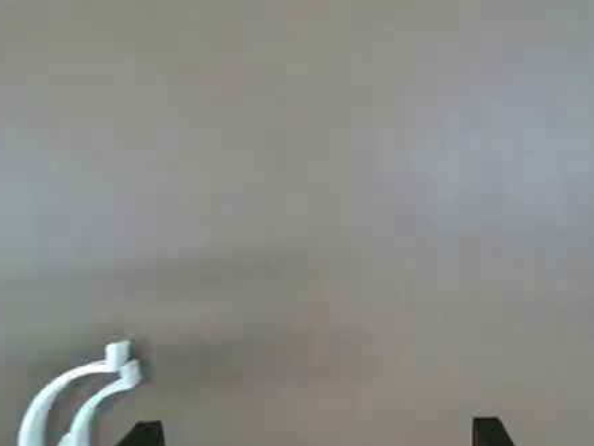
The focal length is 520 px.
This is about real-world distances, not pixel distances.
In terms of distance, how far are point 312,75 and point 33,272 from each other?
0.31 m

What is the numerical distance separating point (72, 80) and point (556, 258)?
46.8 centimetres

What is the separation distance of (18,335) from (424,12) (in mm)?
475

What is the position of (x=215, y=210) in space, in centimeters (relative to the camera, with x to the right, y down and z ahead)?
(-7.3, -1.1, 48.6)

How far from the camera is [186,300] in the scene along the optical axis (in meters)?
0.49

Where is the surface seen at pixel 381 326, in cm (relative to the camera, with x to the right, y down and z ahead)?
(7.7, 9.5, 47.0)

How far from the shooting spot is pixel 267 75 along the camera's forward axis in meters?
0.48

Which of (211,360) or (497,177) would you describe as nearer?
(497,177)

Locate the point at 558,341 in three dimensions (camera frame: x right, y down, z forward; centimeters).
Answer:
(23.8, 10.8, 45.0)

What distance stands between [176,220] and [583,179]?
371mm

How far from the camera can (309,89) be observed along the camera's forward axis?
1.555 feet

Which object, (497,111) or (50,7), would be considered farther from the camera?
(50,7)

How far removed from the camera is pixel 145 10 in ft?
1.61

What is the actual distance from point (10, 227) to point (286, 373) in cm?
28.8

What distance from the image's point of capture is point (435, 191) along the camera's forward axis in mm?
462

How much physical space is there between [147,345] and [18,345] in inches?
4.77

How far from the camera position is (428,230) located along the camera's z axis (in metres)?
0.46

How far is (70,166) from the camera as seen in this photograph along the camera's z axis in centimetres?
50.1

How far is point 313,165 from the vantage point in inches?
18.70

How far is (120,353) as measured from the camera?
19.00 inches

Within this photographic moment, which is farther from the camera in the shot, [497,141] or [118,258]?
[118,258]
